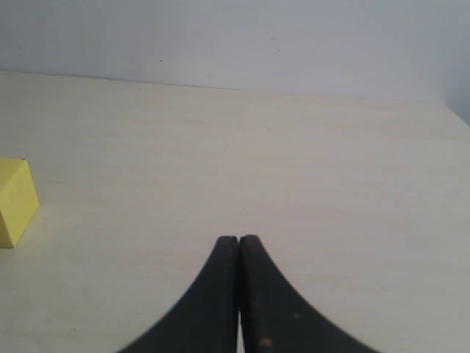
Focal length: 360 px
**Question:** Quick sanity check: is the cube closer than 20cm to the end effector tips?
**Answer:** No

